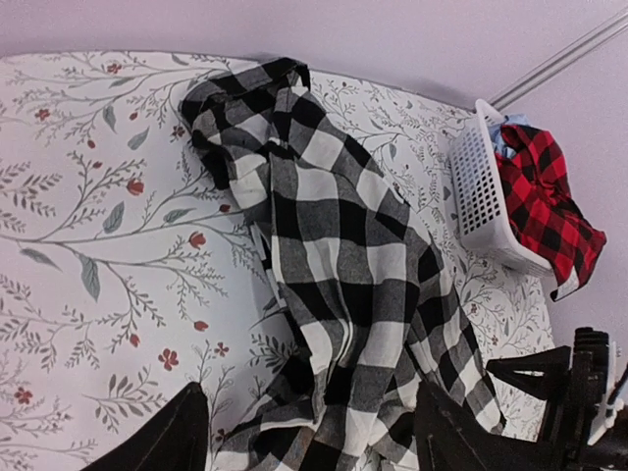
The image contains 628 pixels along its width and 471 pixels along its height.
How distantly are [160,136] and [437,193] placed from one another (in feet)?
1.28

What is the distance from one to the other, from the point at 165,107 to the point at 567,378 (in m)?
0.46

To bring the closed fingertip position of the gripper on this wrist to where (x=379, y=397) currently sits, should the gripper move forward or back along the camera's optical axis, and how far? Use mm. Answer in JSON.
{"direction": "forward", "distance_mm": 150}

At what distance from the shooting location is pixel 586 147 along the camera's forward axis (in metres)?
0.53

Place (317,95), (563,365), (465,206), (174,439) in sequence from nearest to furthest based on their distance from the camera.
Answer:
(174,439)
(563,365)
(317,95)
(465,206)

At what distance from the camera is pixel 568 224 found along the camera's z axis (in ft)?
1.50

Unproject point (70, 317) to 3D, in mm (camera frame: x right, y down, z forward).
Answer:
(-186, 67, 206)

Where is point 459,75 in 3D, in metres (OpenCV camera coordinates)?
(0.290, -0.304, 0.559)

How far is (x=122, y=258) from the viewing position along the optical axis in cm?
24.3

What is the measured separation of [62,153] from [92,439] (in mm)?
240

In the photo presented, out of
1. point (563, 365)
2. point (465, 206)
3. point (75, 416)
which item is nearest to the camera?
point (75, 416)

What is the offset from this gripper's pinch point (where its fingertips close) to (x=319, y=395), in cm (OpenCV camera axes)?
(0.6, 6.8, 12.9)

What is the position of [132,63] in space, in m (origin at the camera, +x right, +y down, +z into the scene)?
(-0.194, -0.183, 0.299)

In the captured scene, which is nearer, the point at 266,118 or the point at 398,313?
the point at 398,313

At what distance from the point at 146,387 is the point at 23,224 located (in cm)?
16.8

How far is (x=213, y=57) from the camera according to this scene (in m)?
0.36

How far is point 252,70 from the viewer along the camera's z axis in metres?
0.36

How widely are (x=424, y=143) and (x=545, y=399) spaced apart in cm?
41.2

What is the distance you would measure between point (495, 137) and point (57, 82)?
0.61 metres

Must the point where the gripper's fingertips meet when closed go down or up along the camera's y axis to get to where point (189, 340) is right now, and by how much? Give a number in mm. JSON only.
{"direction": "down", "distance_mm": 37}

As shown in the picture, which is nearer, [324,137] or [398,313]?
[398,313]

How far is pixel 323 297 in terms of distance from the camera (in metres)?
0.28

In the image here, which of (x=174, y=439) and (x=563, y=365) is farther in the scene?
(x=563, y=365)

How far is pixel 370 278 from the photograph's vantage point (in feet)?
1.00

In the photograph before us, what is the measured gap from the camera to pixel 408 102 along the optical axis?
534mm

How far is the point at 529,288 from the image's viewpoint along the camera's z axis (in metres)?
0.56

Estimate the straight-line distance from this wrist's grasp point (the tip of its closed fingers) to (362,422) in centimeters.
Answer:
17.8
